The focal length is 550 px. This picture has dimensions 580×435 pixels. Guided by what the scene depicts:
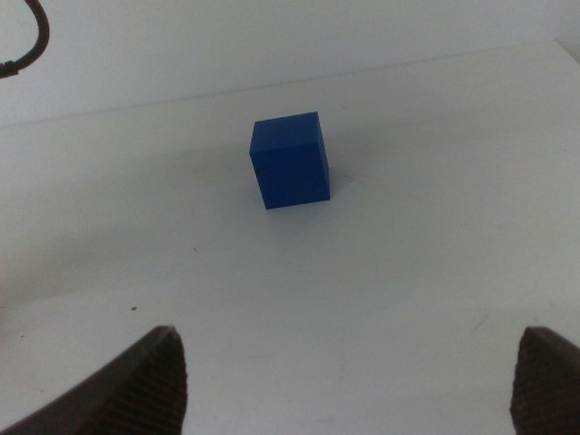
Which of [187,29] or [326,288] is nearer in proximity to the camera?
[326,288]

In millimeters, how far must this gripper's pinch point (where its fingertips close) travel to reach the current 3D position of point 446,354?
177

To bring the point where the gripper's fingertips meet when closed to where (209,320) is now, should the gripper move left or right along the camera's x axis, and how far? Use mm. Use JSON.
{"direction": "left", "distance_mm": 63}

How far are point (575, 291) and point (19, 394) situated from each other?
316 mm

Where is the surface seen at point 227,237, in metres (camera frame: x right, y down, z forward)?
(-0.046, 0.015, 0.407)

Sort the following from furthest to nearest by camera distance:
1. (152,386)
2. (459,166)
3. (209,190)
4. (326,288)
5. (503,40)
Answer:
(503,40) > (209,190) > (459,166) > (326,288) > (152,386)

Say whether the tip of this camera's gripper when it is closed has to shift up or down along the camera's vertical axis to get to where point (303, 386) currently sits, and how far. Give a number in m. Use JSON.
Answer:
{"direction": "down", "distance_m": 0.055}

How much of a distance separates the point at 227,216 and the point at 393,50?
305 millimetres

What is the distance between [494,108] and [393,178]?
13.8 cm

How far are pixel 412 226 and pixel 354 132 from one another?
0.527ft

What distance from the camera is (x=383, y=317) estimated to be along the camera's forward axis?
1.010 ft

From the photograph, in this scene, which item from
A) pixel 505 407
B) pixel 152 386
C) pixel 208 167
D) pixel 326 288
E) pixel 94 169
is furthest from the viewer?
pixel 94 169

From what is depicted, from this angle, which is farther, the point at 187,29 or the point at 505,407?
the point at 187,29

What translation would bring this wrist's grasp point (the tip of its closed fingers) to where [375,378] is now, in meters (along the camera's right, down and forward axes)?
(0.029, 0.050, 0.158)

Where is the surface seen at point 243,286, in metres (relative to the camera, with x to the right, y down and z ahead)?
(-0.030, 0.045, 0.357)

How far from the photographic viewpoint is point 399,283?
328 mm

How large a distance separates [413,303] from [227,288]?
12.1 cm

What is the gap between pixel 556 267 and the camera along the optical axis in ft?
1.014

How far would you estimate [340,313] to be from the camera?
31.8cm

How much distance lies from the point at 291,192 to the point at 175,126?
234 mm

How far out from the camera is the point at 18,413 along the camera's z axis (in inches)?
12.22

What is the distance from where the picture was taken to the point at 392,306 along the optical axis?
0.313 metres

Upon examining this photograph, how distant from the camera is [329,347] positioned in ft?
0.981

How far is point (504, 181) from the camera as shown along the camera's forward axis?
1.280ft

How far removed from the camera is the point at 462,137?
1.494ft

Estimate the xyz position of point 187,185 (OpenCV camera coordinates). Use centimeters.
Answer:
(-8.9, -2.8, 48.5)
